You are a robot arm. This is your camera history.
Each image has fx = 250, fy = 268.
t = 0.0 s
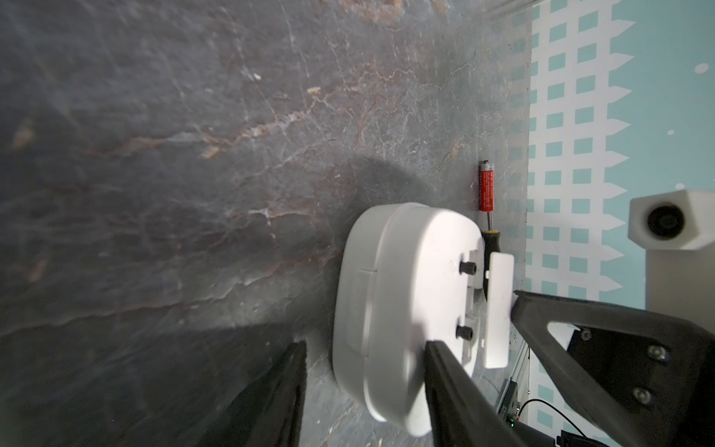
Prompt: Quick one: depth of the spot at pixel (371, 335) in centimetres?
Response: It's roughly 9.8cm from the lens.

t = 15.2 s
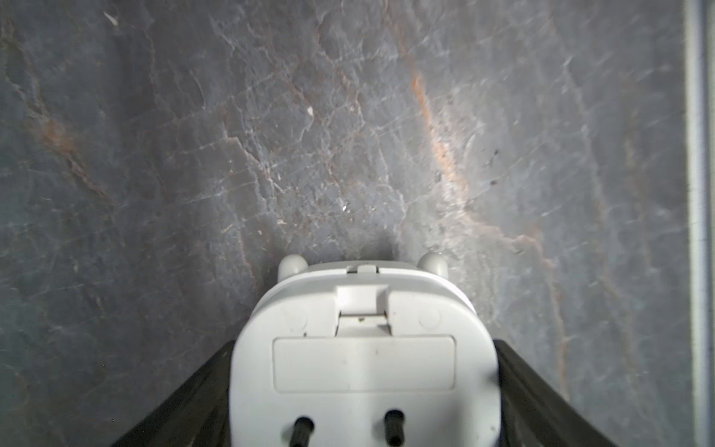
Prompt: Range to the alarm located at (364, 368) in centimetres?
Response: I'd say 7.2cm.

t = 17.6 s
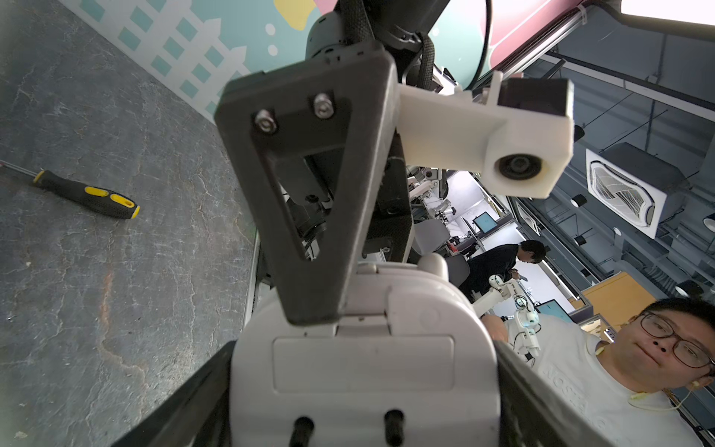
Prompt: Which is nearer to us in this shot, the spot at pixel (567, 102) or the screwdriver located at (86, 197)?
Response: The spot at pixel (567, 102), by the look of it.

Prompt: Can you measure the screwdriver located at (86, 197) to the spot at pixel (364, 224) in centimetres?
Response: It's about 36.8cm.

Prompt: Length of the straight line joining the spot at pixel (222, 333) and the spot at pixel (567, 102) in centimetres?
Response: Close to 40.9cm.

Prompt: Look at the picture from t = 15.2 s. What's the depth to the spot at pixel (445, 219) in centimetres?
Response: Roughly 13.2cm from the viewpoint.

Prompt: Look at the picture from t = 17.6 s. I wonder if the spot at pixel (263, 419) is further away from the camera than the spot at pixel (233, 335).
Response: no

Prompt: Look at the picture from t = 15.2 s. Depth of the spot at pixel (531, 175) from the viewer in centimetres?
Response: Estimated at 13.7cm.

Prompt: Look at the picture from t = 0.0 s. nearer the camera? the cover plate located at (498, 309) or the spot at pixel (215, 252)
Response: The spot at pixel (215, 252), I think.

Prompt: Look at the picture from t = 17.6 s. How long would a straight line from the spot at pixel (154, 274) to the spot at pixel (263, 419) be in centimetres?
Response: Somewhere around 31.9cm.

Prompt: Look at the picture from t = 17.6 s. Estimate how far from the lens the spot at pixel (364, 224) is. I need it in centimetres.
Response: About 7.6cm from the camera.

